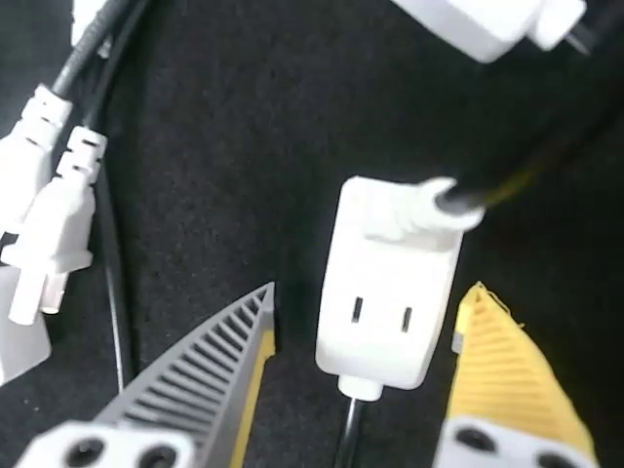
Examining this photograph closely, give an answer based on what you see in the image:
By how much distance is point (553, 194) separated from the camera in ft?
0.398

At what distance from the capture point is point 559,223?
122 millimetres

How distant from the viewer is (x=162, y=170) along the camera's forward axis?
0.130 m

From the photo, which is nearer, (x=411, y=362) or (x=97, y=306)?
(x=411, y=362)

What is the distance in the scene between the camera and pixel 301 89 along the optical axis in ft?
0.410

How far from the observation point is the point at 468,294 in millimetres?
123

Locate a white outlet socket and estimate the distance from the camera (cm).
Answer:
[387,297], 11.3 cm

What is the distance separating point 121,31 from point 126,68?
0.034ft

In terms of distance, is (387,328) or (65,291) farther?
(65,291)

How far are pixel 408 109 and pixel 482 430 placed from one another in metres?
0.083

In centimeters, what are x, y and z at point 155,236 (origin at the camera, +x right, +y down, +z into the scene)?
(-4.3, 0.2, 13.2)

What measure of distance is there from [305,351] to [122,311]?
0.056 m

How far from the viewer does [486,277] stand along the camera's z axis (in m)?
0.124

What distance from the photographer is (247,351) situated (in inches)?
3.90

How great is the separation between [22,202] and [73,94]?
33mm

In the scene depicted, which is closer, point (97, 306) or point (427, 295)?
point (427, 295)

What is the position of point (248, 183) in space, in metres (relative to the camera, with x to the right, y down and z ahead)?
(-0.015, -0.013, 0.128)

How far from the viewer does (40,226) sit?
0.116m
